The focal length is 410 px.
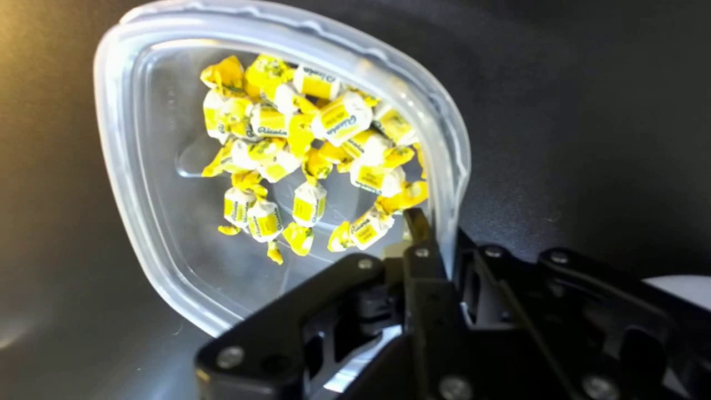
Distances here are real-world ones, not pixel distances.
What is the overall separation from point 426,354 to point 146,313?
13.58 inches

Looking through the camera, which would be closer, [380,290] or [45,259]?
[380,290]

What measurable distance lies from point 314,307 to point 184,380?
3.3 cm

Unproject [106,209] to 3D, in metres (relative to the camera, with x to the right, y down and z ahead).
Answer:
(-0.180, 0.006, 0.293)

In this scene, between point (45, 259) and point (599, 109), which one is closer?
point (599, 109)

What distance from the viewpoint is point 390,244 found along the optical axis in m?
0.220

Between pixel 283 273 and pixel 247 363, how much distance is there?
0.532ft

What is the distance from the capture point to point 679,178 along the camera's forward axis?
195 mm

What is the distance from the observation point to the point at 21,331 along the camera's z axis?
1.366 feet

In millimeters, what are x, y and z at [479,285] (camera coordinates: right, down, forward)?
(37, 26, 125)

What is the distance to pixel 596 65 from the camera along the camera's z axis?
0.177 meters

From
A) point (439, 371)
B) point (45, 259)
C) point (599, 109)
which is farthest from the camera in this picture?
point (45, 259)

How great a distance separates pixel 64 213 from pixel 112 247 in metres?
0.042

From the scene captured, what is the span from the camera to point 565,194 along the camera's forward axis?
0.212 meters

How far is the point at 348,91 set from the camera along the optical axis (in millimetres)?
171

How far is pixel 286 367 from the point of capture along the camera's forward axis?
0.086 m

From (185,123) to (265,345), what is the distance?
16.2 cm

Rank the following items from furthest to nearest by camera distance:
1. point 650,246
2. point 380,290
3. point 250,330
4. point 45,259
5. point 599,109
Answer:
point 45,259, point 650,246, point 599,109, point 380,290, point 250,330

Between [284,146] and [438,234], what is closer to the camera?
[438,234]

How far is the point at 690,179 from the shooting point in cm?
19.4

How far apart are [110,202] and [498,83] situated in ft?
0.871

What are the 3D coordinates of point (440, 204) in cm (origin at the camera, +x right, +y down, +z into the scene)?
(3.1, 0.1, 15.1)

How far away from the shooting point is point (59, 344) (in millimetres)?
415
